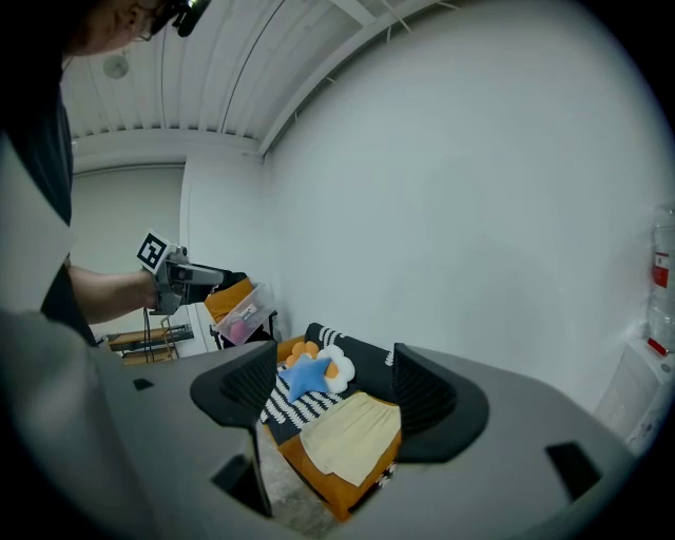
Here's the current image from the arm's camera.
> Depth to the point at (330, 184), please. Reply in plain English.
1.078 metres.
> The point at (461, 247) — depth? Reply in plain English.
That's 0.547 metres.
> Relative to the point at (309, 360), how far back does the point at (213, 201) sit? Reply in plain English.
Close to 0.524 metres.
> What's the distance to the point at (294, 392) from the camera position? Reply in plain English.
It's roughly 0.799 metres from the lens.
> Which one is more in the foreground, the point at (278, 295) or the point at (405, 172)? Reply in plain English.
That would be the point at (405, 172).
